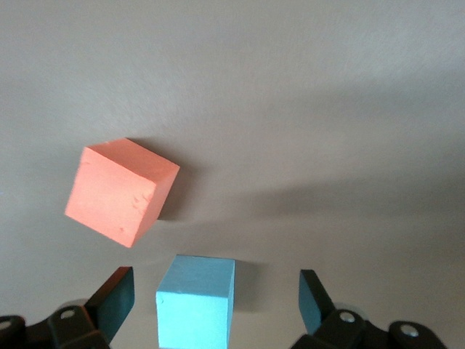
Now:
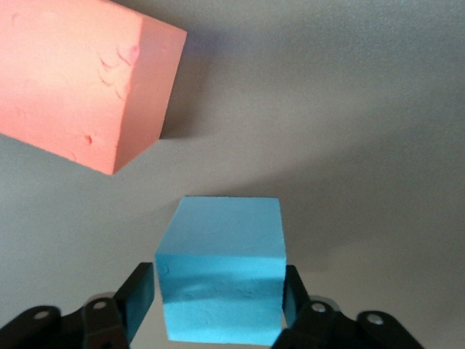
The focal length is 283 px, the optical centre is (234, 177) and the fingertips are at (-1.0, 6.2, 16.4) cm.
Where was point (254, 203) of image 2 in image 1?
[219, 262]
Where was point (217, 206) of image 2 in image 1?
[195, 263]
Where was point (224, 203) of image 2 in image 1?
[200, 261]
